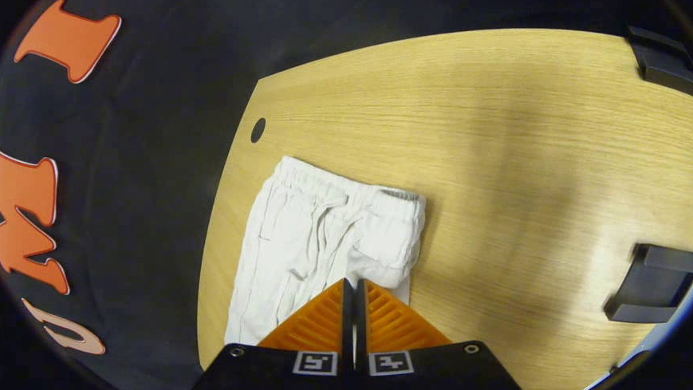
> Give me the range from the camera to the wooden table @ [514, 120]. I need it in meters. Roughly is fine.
Approximately 0.15 meters.
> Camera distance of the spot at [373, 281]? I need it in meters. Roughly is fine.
It's 0.17 meters away.
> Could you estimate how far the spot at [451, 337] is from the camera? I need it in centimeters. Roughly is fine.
Close to 15 centimeters.
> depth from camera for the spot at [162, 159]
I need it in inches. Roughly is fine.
Close to 18 inches.
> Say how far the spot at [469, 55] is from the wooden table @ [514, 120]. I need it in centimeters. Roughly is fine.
About 9 centimeters apart.
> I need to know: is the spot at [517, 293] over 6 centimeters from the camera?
Yes.
